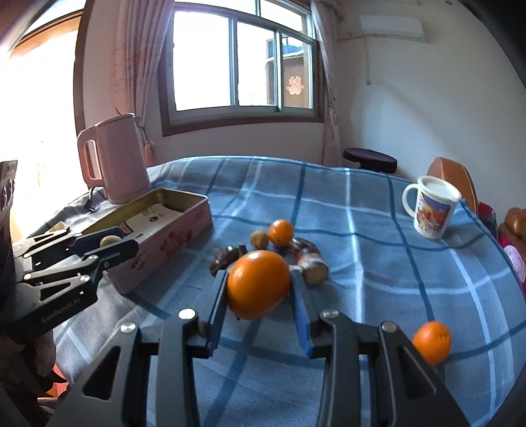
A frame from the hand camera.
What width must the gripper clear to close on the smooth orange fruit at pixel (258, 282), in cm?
about 3.9 cm

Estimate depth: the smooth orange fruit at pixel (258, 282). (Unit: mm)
about 97 mm

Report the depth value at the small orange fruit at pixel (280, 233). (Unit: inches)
about 10.7 in

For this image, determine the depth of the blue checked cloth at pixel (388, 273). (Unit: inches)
about 8.8 in

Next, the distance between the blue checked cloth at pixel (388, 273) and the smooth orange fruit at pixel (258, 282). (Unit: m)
about 0.219 m

